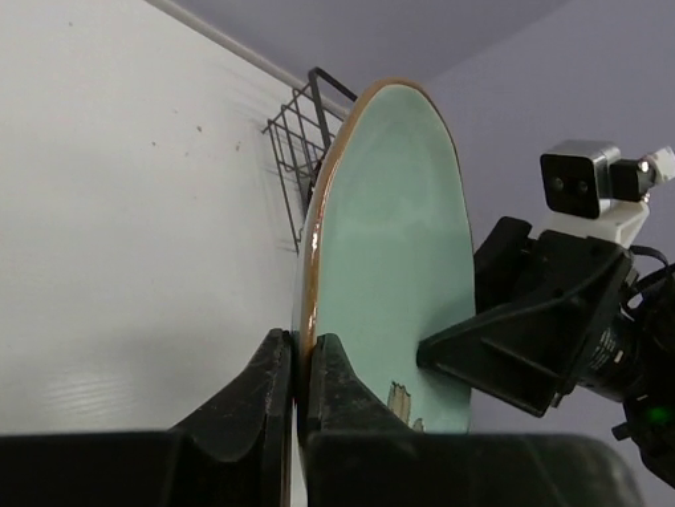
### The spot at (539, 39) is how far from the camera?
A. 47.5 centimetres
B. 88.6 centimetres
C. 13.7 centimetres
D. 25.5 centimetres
B. 88.6 centimetres

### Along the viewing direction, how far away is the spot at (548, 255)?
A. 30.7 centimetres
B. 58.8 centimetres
A. 30.7 centimetres

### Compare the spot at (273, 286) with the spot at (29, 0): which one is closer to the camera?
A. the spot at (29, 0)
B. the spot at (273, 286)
A. the spot at (29, 0)

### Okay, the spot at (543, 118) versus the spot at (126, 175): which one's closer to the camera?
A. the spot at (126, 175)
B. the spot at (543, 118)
A. the spot at (126, 175)

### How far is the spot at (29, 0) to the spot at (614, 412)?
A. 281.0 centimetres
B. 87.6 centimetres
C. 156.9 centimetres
B. 87.6 centimetres

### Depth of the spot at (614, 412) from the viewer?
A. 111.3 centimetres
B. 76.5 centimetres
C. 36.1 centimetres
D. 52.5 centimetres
B. 76.5 centimetres

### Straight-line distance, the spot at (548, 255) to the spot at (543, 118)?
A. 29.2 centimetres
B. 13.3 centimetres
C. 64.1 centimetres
C. 64.1 centimetres

